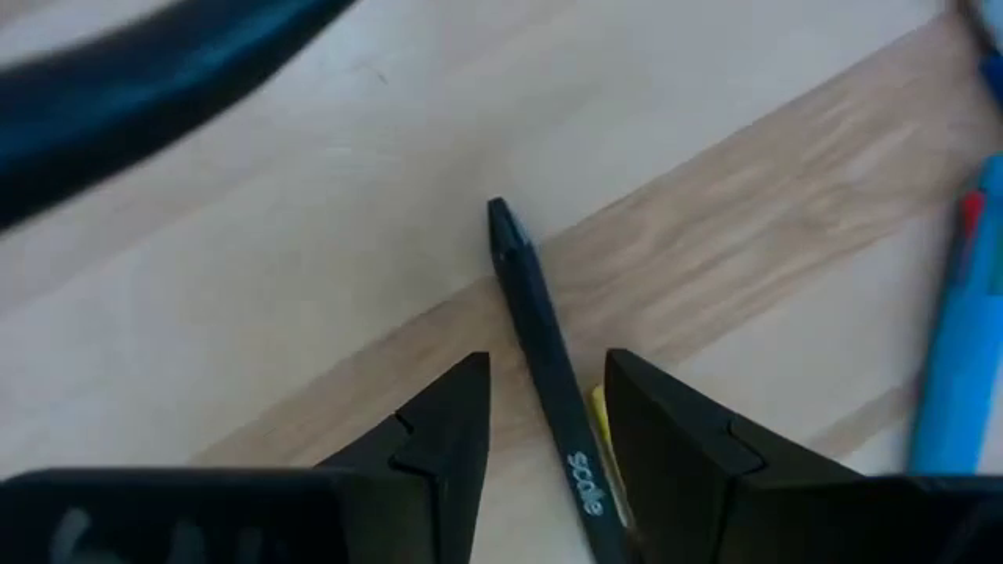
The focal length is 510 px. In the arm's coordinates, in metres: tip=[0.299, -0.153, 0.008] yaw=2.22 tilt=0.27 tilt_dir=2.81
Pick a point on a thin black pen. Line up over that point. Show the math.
Thin black pen: pixel (539, 337)
Where the gripper would land: (535, 356)
Gap right in the picture ≈ 0.001 m
Gap up in the picture ≈ 0.005 m
Picture right, in the arm's axes = (cos(yaw), sin(yaw)) = (cos(2.22), sin(2.22)) = (-0.605, 0.797)
Picture up, in the arm's axes = (-sin(yaw), cos(yaw)) = (-0.797, -0.605)
Move = gap right × picture right + gap up × picture up = 0.001 × (-0.605, 0.797) + 0.005 × (-0.797, -0.605) = (-0.005, -0.002) m
New position = tip + move = (0.299, -0.153) + (-0.005, -0.002) = (0.294, -0.155) m
Length of the move = √((-0.005)² + (-0.002)²) = 0.005 m
Already lined up (within 0.02 m)? 0.005 < 0.02, so yes
